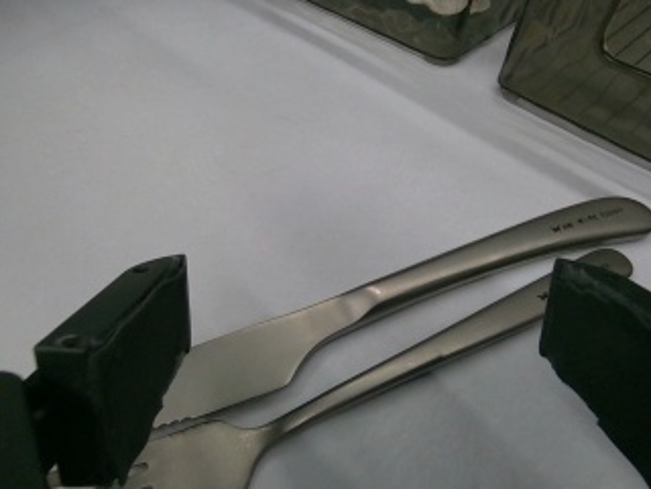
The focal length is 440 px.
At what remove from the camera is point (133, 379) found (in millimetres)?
70

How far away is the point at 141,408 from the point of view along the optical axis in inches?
2.89

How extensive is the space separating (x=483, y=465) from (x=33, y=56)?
0.282 m

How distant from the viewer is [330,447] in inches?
4.46

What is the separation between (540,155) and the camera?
0.179 m

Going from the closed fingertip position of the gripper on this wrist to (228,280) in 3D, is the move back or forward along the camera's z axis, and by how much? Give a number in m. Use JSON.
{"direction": "forward", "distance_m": 0.033}

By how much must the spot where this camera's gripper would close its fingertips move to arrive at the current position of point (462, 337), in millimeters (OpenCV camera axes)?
(32, 18, 15)

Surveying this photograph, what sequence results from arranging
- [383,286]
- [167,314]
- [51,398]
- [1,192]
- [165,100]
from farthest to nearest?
1. [165,100]
2. [1,192]
3. [383,286]
4. [167,314]
5. [51,398]

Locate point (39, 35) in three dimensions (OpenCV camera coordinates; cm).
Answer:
(-16.3, -11.9, 24.8)

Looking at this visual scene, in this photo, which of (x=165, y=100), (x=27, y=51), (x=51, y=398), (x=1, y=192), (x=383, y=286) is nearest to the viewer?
(x=51, y=398)

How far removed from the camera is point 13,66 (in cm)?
22.9

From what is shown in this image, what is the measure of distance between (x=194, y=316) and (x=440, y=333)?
75 mm

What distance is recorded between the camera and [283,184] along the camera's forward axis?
171mm

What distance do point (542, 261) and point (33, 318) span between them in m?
0.166

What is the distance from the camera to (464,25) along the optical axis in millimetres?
206

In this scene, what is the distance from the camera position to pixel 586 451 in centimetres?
11.2

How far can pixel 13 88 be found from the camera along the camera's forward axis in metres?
0.217

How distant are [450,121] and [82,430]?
0.177m

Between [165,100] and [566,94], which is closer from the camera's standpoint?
[566,94]

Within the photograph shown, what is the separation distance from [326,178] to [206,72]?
0.322ft

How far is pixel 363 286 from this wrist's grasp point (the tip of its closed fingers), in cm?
2.9

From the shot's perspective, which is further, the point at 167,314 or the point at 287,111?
the point at 287,111

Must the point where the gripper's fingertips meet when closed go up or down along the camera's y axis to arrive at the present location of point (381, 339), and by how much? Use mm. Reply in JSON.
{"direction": "down", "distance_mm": 20}

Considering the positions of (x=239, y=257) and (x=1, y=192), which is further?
(x=1, y=192)

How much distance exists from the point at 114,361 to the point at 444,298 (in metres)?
0.102

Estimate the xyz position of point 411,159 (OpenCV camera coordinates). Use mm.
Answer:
(35, -34, 178)

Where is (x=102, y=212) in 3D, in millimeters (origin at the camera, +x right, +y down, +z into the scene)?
(-84, -12, 165)
